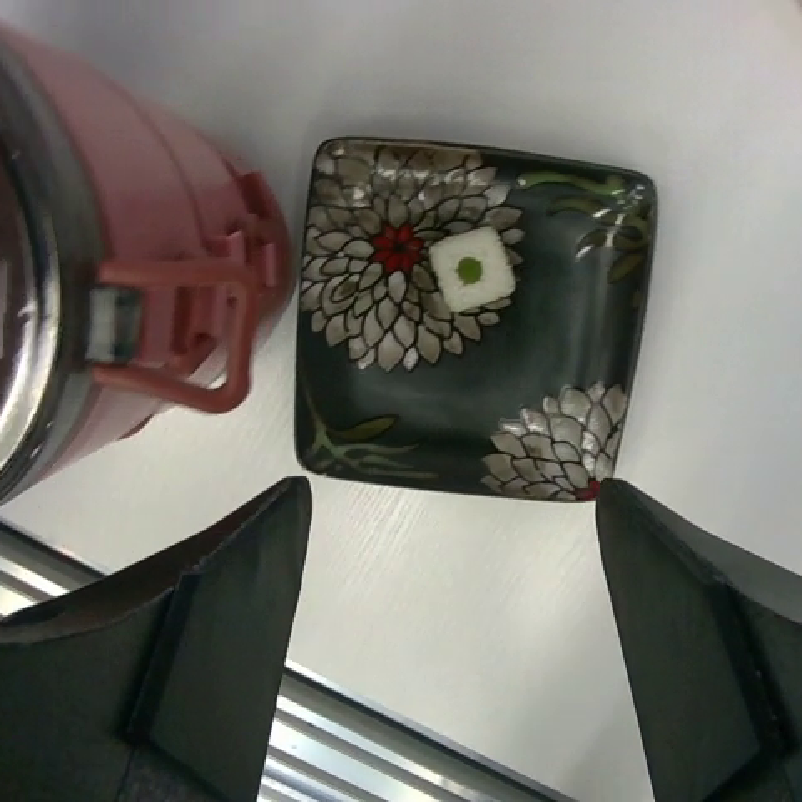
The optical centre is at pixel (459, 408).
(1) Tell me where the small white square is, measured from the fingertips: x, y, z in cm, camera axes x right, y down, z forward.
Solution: [1.0, -9.6, 20.8]
